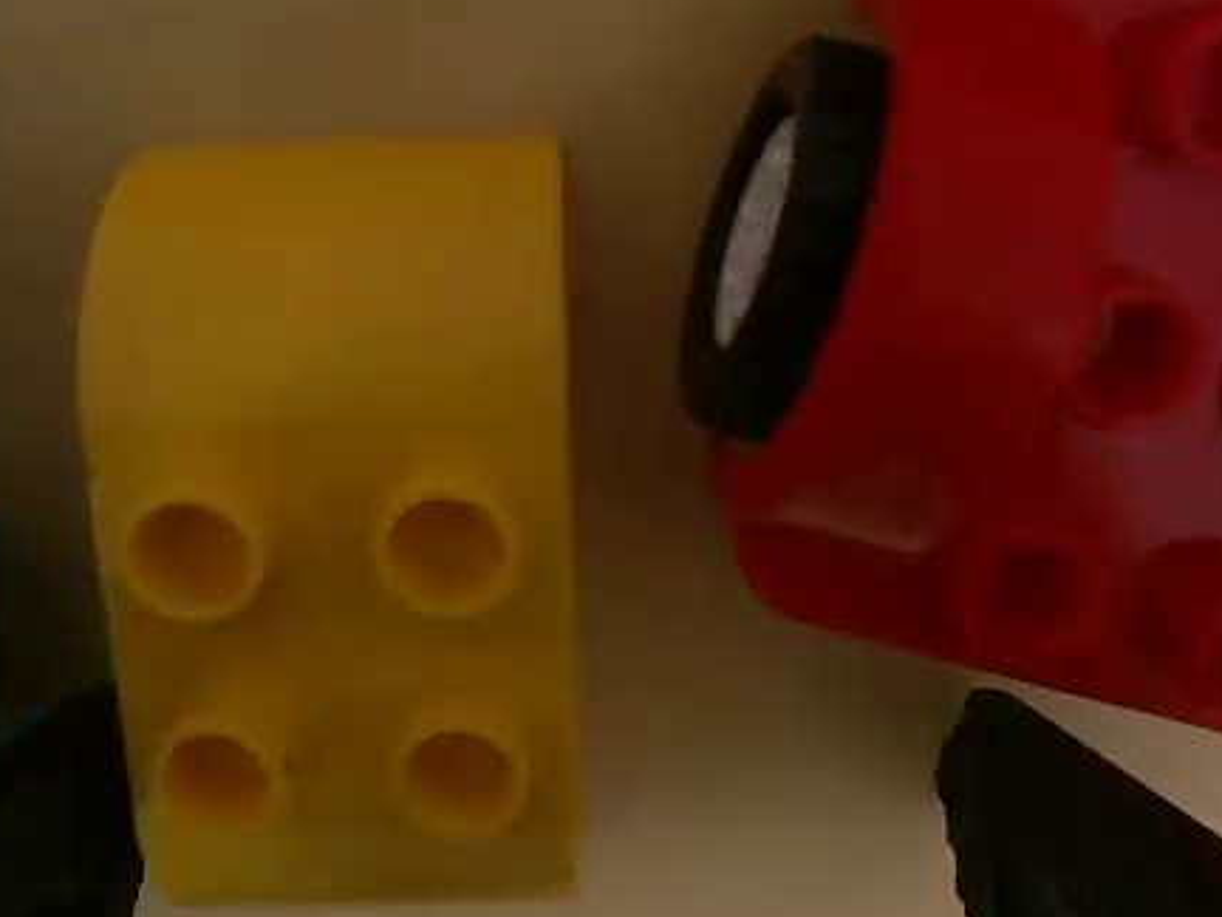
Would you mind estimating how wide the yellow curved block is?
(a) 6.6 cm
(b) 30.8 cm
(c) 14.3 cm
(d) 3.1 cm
(d) 3.1 cm
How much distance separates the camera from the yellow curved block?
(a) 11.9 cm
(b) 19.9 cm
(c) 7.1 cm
(c) 7.1 cm
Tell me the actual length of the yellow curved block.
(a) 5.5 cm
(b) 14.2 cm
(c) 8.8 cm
(a) 5.5 cm
